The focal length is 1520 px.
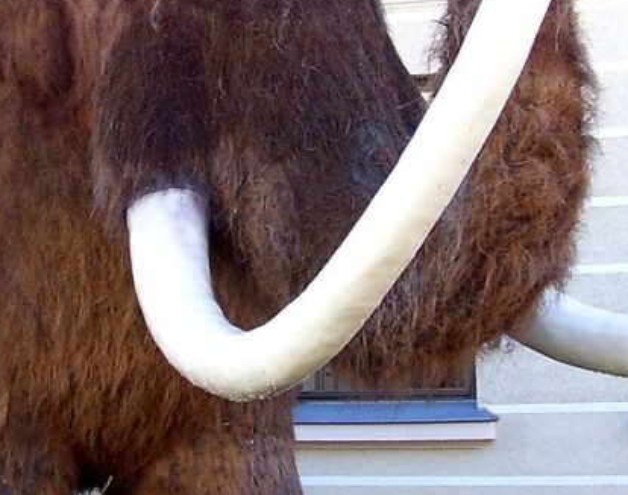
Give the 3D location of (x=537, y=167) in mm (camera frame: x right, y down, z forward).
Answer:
(378, -135, 2564)

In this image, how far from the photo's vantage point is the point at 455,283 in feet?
8.33

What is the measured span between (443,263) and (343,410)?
18.8 feet

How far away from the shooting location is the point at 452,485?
7886 millimetres

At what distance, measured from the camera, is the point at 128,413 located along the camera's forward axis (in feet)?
11.4

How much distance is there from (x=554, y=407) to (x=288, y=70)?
202 inches

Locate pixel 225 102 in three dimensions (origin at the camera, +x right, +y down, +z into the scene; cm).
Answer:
(-18, -29, 300)

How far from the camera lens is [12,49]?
3.42m

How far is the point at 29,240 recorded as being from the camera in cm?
338

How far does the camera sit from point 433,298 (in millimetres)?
2539

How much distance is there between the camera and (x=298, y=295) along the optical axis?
272cm

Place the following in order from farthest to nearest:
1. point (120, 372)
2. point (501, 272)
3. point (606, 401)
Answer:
point (606, 401), point (120, 372), point (501, 272)

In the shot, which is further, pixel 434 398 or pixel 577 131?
pixel 434 398

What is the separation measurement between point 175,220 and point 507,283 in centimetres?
69

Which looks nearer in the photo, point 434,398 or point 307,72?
point 307,72

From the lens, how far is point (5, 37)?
3.42 metres

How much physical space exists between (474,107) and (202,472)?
1707 millimetres

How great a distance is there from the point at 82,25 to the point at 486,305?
126cm

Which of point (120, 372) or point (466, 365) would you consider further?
point (120, 372)

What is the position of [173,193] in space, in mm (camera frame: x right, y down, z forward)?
(-271, -104, 2927)

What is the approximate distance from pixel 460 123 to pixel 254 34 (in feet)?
3.14

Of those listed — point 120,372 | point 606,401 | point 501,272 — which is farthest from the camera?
point 606,401

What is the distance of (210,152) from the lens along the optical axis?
117 inches
